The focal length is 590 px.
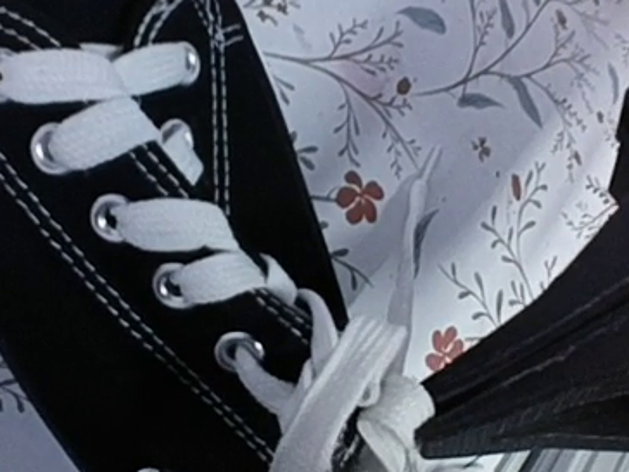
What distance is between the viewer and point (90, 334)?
103 millimetres

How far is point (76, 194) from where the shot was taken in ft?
0.326

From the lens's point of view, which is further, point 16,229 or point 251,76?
point 251,76

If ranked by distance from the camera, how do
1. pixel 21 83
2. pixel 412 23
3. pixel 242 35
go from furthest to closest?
pixel 412 23, pixel 242 35, pixel 21 83

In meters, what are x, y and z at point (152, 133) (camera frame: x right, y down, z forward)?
(-0.029, -0.018, 0.101)

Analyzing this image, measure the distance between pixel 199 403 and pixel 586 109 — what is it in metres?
0.262

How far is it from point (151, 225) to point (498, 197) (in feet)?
0.544

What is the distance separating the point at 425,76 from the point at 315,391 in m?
0.148

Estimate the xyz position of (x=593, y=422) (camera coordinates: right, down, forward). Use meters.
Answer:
(0.064, 0.043, 0.121)

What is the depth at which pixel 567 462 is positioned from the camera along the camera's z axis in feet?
0.805

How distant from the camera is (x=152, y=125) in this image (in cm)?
10.2

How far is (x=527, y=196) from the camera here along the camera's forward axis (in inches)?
9.52

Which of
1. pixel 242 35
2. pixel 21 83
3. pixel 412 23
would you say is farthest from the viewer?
pixel 412 23

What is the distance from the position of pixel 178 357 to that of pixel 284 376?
0.020m

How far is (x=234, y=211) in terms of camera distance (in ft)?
0.428

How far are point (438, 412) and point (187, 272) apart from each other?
5.5 cm

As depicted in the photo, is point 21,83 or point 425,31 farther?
point 425,31

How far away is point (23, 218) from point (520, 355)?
9.5 centimetres

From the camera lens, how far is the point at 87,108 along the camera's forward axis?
3.80 inches

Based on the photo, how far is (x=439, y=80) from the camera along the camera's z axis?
21.6 cm

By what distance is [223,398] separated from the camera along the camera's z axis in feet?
0.369

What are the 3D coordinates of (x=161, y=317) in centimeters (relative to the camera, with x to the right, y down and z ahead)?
(-2.8, 1.5, 10.7)

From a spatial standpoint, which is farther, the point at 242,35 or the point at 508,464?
the point at 508,464
